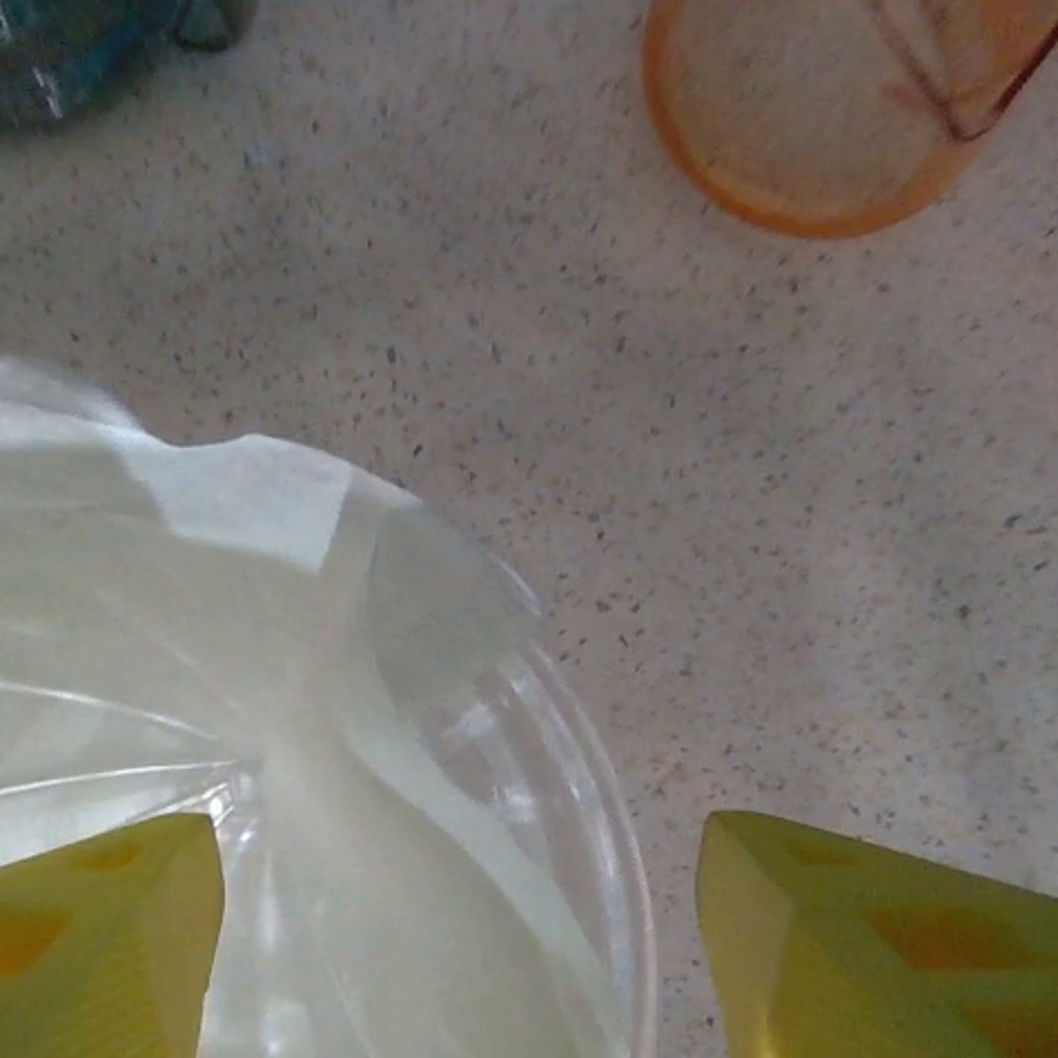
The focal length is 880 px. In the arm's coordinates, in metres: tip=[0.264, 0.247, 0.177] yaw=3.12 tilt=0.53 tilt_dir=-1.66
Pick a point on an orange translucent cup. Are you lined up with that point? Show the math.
Orange translucent cup: at (811, 101)
Spot straight below the gripper: (433, 689)
Error right in the picture: about 0.117 m
Error up in the picture: about 0.178 m
Picture right, in the arm's axes = (cos(yaw), sin(yaw)) = (cos(3.12), sin(3.12)) = (-1.000, 0.022)
Picture up, in the arm's axes = (-sin(yaw), cos(yaw)) = (-0.022, -1.000)
Move = error right * picture right + error up * picture up = 0.117 * (-1.000, 0.022) + 0.178 * (-0.022, -1.000) = (-0.121, -0.175) m
Goal = tip + move = (0.264, 0.247) + (-0.121, -0.175) = (0.143, 0.072) m
Distance to move = sqrt((-0.121)^2 + (-0.175)^2) = 0.213 m
Lined up (within 0.02 m)? 0.213 >= 0.02, so no
